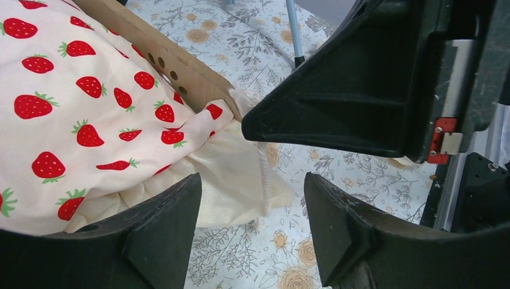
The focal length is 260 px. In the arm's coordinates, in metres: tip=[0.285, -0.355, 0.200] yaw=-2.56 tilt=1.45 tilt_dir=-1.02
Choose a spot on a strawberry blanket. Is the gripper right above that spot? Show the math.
Strawberry blanket: pixel (100, 126)
Spot straight below the gripper: (239, 214)
Gap right in the image ≈ -0.105 m
Gap up in the image ≈ 0.045 m
Image right, in the arm's axes = (cos(yaw), sin(yaw)) = (cos(-2.56), sin(-2.56)) = (-0.836, -0.549)
Image up, in the arm's axes = (-sin(yaw), cos(yaw)) = (0.549, -0.836)
Move = gap right · image right + gap up · image up = -0.105 · (-0.836, -0.549) + 0.045 · (0.549, -0.836) = (0.112, 0.020) m
Target = tip + move = (0.285, -0.355) + (0.112, 0.020) = (0.397, -0.335) m
Length of the move = √(0.112² + 0.020²) = 0.114 m
Lined up (within 0.02 m)? 0.114 ≥ 0.02, so no
